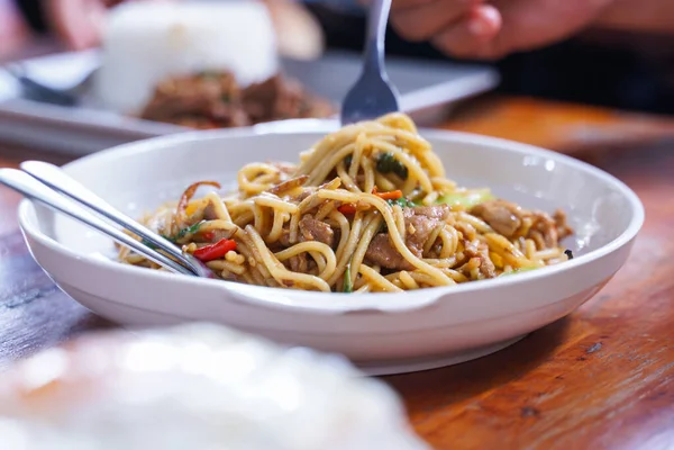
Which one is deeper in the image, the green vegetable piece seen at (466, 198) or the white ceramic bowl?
green vegetable piece
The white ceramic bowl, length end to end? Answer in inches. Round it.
8
